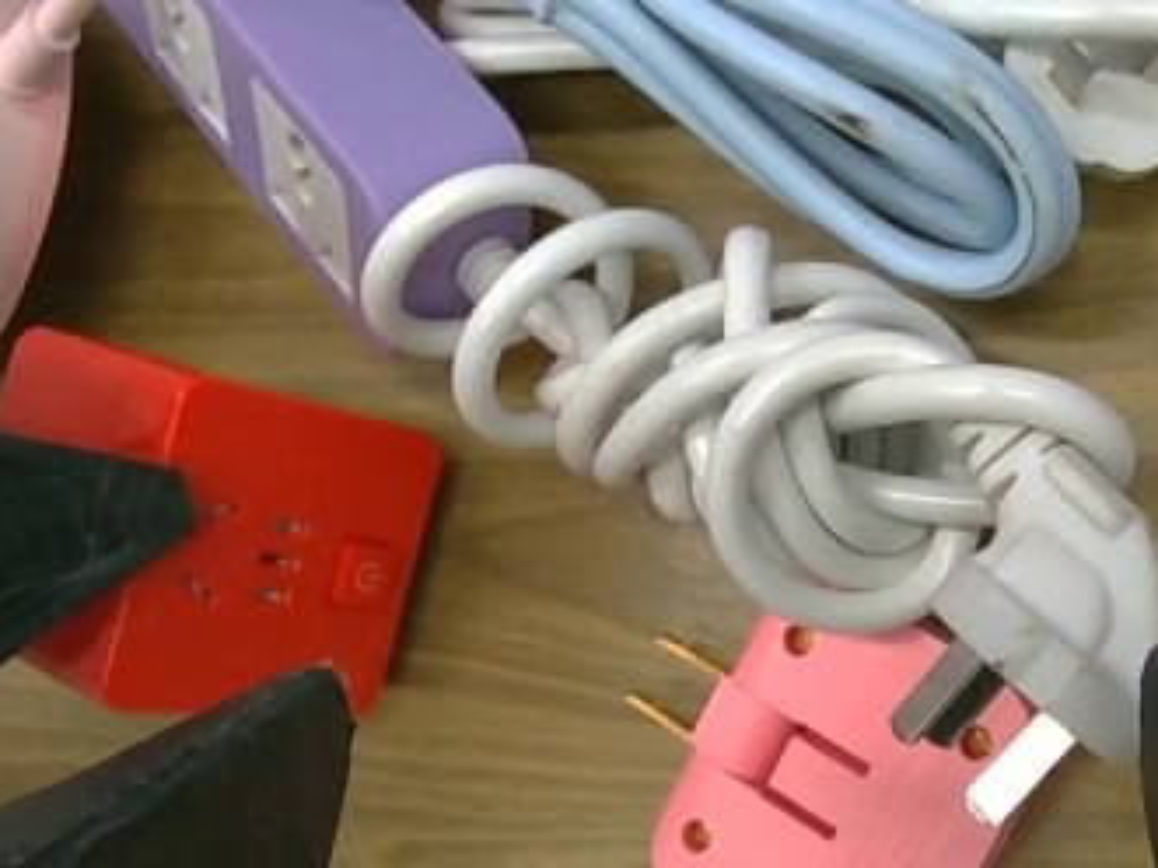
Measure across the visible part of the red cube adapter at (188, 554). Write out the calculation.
True size ≈ 6.1 cm
Endpoints: (145, 712), (236, 382)
Size in the image = sqrt((236 - 145)^2 + (712 - 382)^2) = 342 px
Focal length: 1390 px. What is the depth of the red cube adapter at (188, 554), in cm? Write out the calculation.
Depth = focal length * true size / size in the image = 1390 * 6.1 / 342 = 24.8 cm
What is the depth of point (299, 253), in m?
0.286
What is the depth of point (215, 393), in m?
0.239
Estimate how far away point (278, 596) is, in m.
0.258
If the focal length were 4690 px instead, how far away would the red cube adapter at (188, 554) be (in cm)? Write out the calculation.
Depth = focal length * true size / size in the image = 4690 * 6.1 / 342 = 83.7 cm
